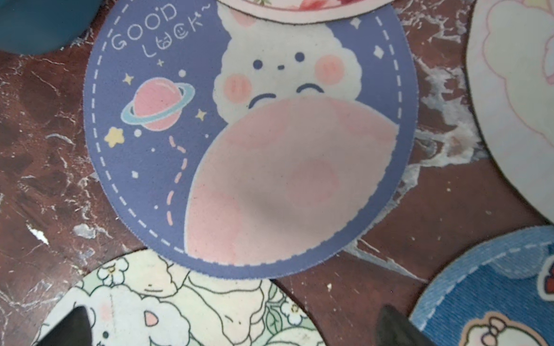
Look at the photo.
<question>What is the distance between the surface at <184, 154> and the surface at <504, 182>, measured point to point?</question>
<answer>Roughly 6.4 inches</answer>
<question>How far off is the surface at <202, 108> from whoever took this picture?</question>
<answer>Roughly 6.6 inches</answer>
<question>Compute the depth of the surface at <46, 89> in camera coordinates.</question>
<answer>Roughly 6.5 inches</answer>
